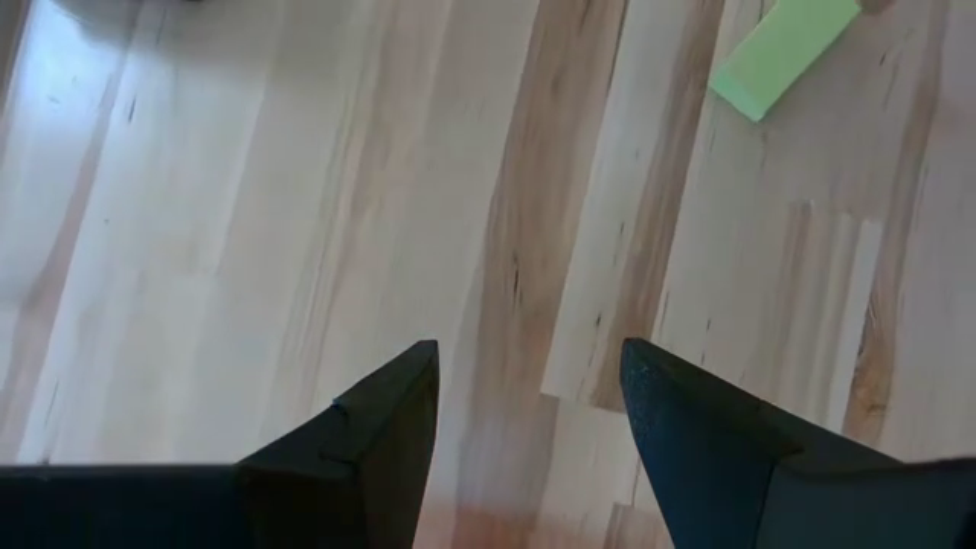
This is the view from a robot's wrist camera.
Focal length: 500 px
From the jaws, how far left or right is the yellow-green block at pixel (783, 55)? 11.9 centimeters right
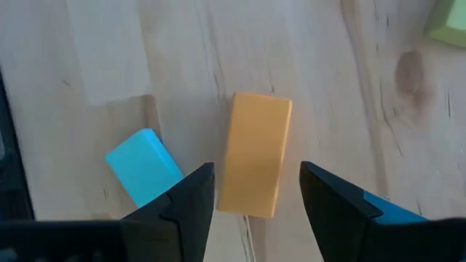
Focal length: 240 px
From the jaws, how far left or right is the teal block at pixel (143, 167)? 6.4 centimeters left
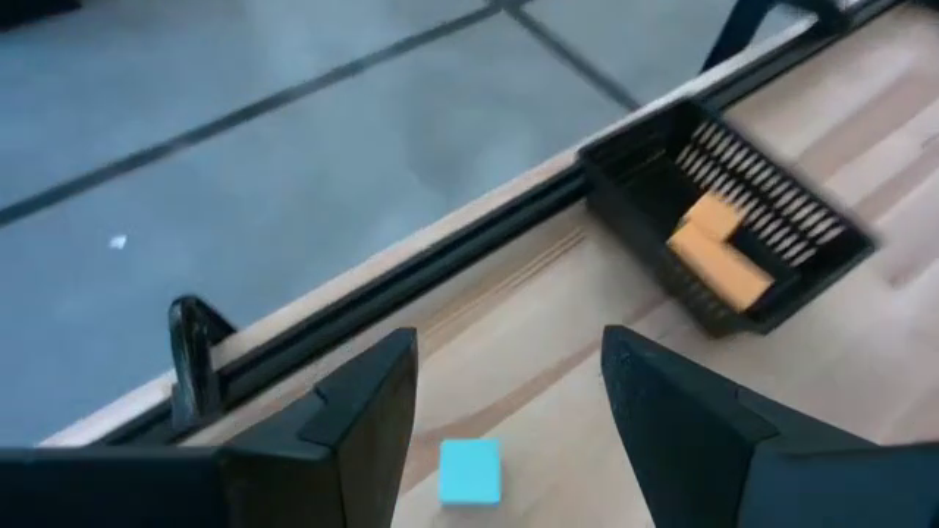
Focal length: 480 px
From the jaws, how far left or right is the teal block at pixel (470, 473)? 1.2 centimeters left
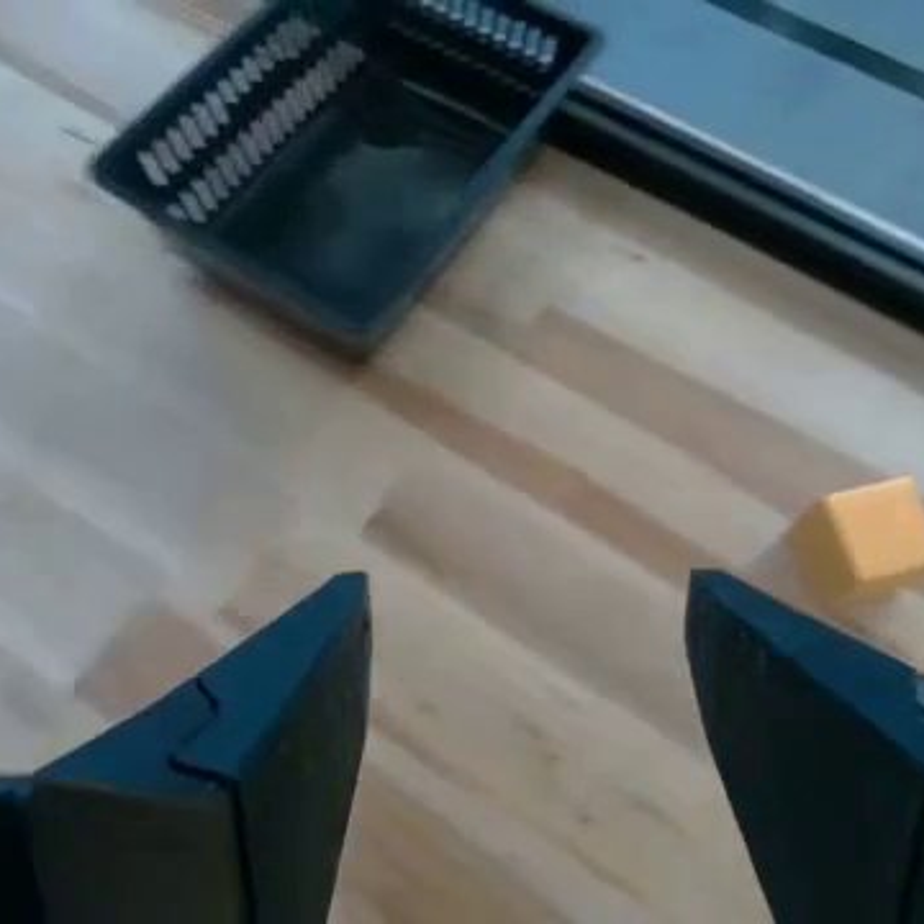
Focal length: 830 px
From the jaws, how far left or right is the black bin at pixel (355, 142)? 5.6 centimeters left
